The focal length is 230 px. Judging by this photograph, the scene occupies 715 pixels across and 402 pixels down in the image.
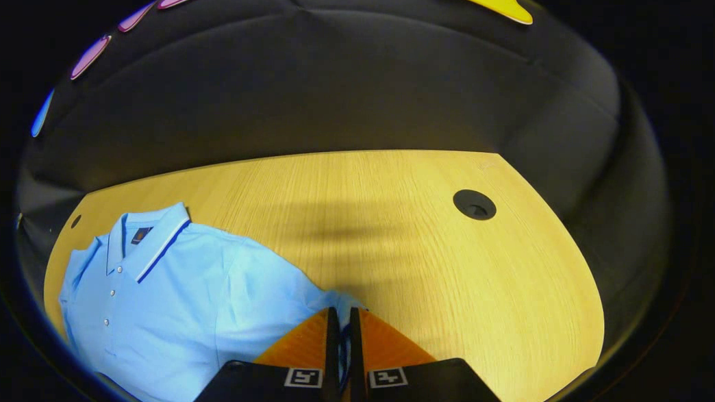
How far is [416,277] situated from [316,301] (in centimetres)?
8.3

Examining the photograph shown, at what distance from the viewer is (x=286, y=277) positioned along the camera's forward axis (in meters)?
0.165

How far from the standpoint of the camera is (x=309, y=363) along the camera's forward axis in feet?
0.228

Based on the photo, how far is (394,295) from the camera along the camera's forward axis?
6.00 inches

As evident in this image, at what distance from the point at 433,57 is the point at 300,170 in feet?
0.779

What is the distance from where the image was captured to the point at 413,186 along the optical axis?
0.258m

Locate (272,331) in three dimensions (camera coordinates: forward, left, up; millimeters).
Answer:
(128, 62, -110)

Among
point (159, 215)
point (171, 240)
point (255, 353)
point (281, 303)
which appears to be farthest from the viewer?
point (159, 215)

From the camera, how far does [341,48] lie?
0.180 meters

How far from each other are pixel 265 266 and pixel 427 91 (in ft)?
0.940

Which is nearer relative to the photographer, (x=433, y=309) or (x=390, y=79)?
(x=433, y=309)

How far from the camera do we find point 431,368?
0.059m

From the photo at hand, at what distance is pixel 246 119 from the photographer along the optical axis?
0.244m

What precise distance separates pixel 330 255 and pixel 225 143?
24.6 centimetres

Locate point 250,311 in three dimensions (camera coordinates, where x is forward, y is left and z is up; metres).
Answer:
(0.139, 0.084, -0.099)

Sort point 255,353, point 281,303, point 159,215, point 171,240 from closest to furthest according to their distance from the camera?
point 255,353 < point 281,303 < point 171,240 < point 159,215

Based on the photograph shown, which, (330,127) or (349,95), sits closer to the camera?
(349,95)

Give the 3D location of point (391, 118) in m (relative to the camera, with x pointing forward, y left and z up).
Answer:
(0.273, -0.047, 0.125)

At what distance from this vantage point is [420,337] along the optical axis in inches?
4.85

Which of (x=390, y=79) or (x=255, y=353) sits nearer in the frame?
(x=255, y=353)

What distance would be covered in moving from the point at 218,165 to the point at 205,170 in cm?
2.5

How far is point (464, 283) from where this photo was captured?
15.9 centimetres

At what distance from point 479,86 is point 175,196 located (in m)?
0.468
